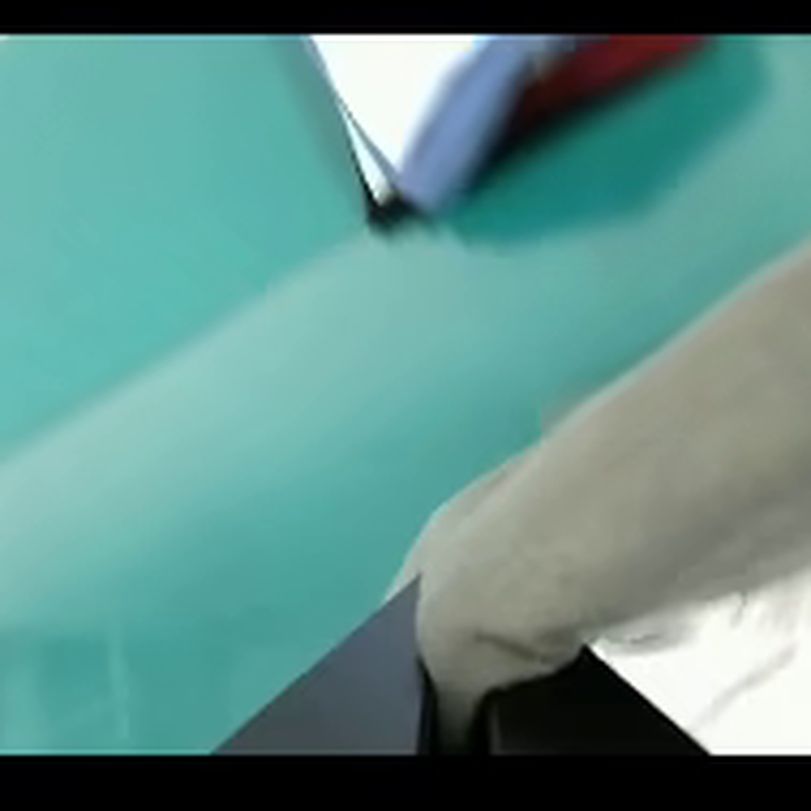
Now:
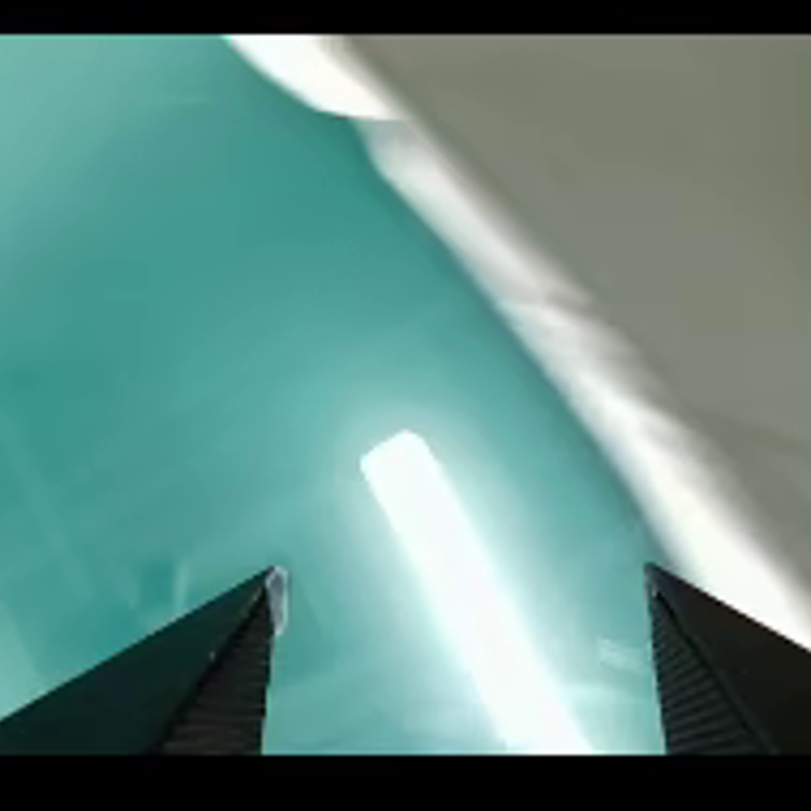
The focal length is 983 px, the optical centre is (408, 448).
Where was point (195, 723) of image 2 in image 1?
on the gripper
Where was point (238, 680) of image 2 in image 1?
on the gripper
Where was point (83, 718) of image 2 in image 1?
on the gripper
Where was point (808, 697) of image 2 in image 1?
on the gripper
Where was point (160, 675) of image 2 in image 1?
on the gripper
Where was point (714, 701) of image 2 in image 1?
on the gripper
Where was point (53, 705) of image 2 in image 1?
on the gripper
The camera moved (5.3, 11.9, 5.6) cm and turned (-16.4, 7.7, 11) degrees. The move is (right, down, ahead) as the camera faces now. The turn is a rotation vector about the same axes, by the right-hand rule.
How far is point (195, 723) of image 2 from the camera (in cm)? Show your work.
Match in image 1: it moves with the camera, so can't triangulate
Estimated depth ≈ 12.6 cm
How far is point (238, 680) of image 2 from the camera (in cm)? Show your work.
Match in image 1: it moves with the camera, so can't triangulate
Estimated depth ≈ 14.2 cm
